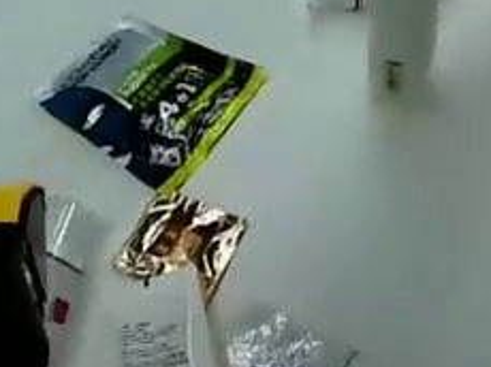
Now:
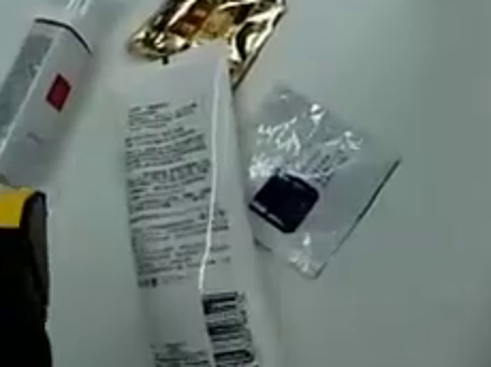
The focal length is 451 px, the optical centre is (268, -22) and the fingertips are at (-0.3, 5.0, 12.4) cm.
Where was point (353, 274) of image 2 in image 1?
out of view
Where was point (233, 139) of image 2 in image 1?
[210, 345]
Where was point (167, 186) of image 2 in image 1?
out of view
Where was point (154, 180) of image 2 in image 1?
out of view
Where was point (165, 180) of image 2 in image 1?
out of view
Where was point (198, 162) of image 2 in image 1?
out of view
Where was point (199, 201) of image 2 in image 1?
out of view
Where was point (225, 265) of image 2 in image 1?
out of view
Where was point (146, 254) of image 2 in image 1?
out of view
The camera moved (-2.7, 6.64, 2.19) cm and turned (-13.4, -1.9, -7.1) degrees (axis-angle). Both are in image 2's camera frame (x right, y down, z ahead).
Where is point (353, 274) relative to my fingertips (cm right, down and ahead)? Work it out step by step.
Same point in image 1: out of view, so can't triangulate
Estimated depth ≈ 14.5 cm
Right of the camera ≈ 3.3 cm
Down from the camera ≈ 11.5 cm
Offset = (right, down, depth) - fingertips = (3.3, 11.5, 14.5) - (-0.3, 5.0, 12.4) = (3.6, 6.5, 2.1) cm
Is that point where the fingertips would close? no
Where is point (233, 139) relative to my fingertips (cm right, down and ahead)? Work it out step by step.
Same point in image 1: (210, 345)
Lens distortion: too large to triangulate
Estimated depth ≈ 17.3 cm
Right of the camera ≈ -1.4 cm
Down from the camera ≈ 6.5 cm
Offset = (right, down, depth) - fingertips = (-1.4, 6.5, 17.3) - (-0.3, 5.0, 12.4) = (-1.1, 1.5, 4.9) cm
Is that point where the fingertips would close? no
